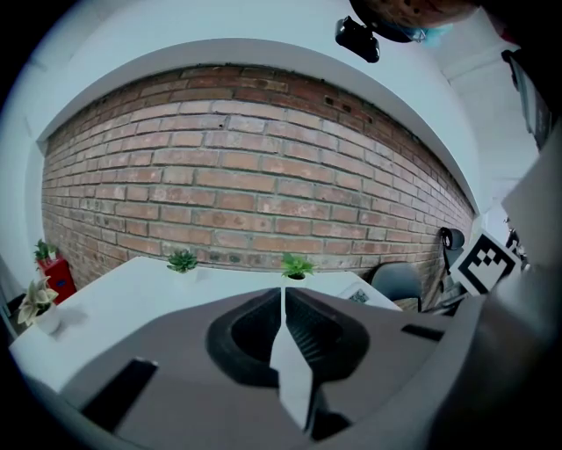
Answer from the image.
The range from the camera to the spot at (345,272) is 461 millimeters.
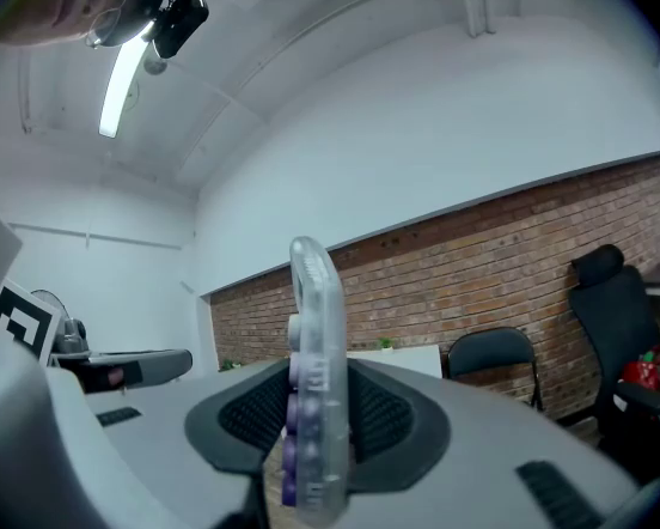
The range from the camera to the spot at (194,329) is 1885 millimeters.
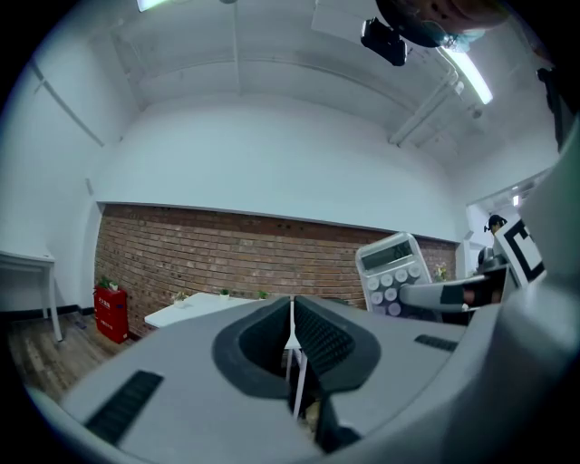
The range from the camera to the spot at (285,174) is 1090 millimeters.
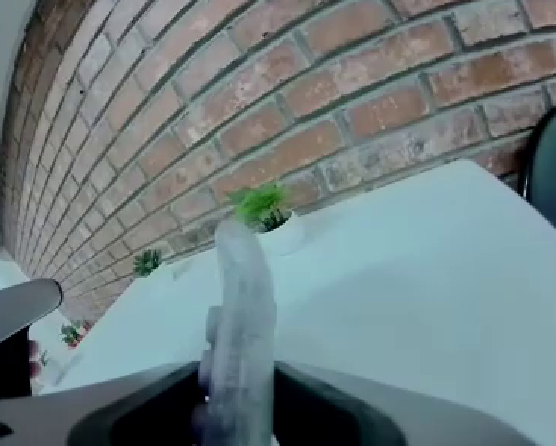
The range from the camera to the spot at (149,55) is 291 millimeters.
